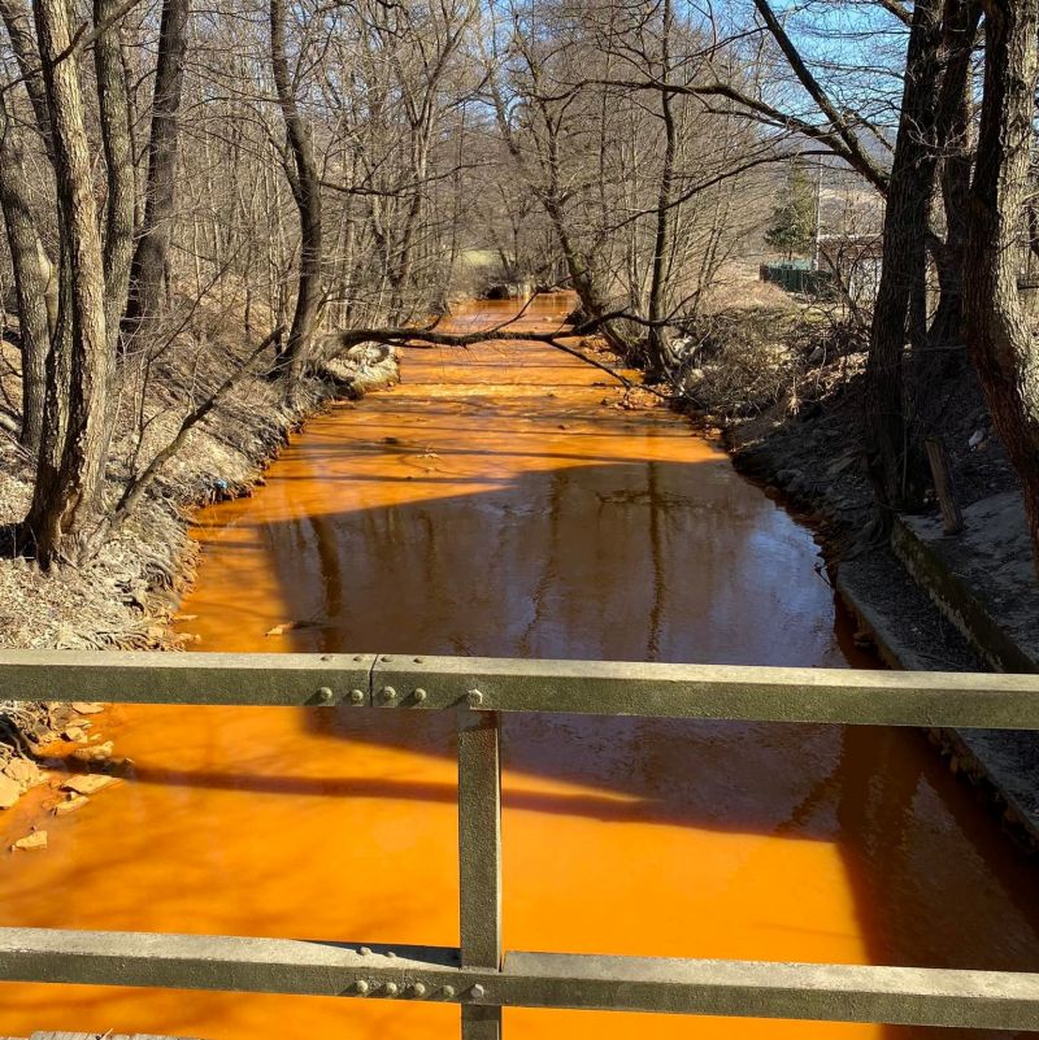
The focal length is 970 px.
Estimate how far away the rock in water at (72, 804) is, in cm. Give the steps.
Endpoints: (54, 812), (88, 798)
Real size: about 22.8 cm
Size in the image = sqrt((88 - 54)^2 + (812 - 798)^2) = 37 px
Depth = focal length * real size / size in the image = 970 * 22.8 / 37 = 597.7 cm
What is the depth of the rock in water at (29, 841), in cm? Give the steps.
Endpoints: (11, 846), (47, 840)
Real size: about 21.3 cm
Size in the image = sqrt((47 - 11)^2 + (846 - 840)^2) = 36 px
Depth = focal length * real size / size in the image = 970 * 21.3 / 36 = 573.9 cm
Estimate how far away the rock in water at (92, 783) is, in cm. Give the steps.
Endpoints: (62, 783), (117, 781)
Real size: about 35.4 cm
Size in the image = sqrt((117 - 62)^2 + (783 - 781)^2) = 55 px
Depth = focal length * real size / size in the image = 970 * 35.4 / 55 = 624.3 cm
